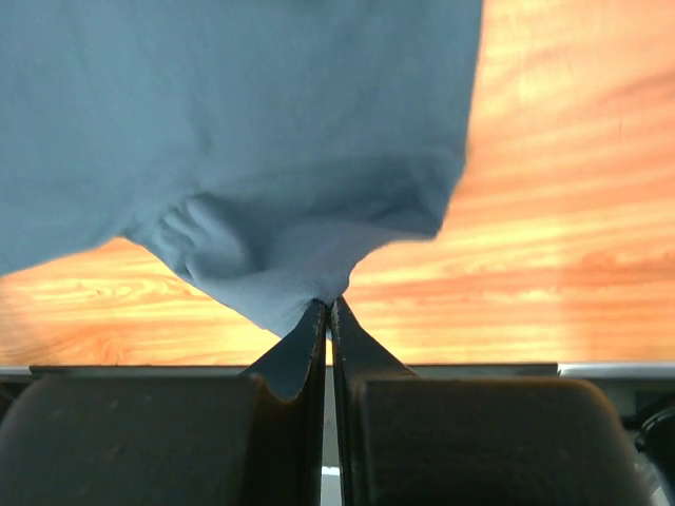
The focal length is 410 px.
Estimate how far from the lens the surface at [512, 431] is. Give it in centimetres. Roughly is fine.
3
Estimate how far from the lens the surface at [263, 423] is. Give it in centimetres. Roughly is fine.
4
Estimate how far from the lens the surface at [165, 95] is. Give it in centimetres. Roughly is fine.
24
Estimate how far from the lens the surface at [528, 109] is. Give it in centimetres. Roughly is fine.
20
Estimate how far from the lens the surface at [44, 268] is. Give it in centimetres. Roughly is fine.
34
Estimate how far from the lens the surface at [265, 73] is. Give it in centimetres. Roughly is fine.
22
